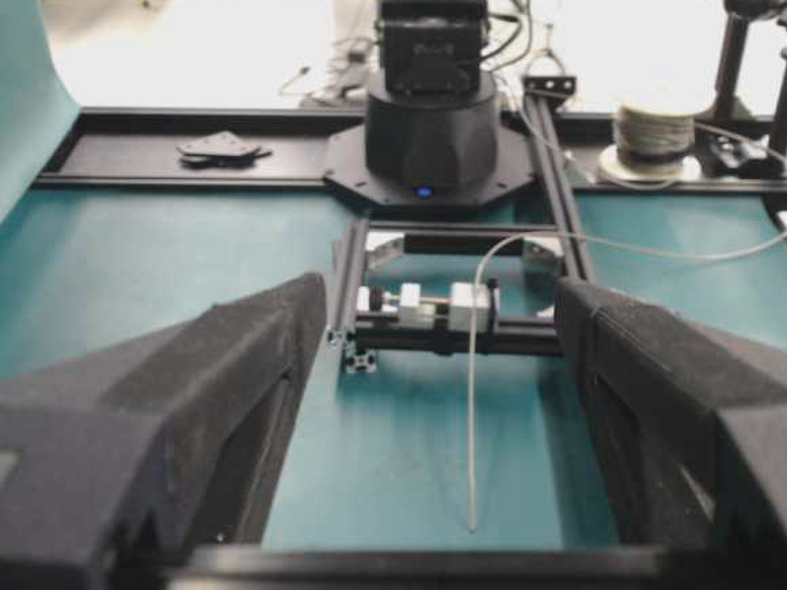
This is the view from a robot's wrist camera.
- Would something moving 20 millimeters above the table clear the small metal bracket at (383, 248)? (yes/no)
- no
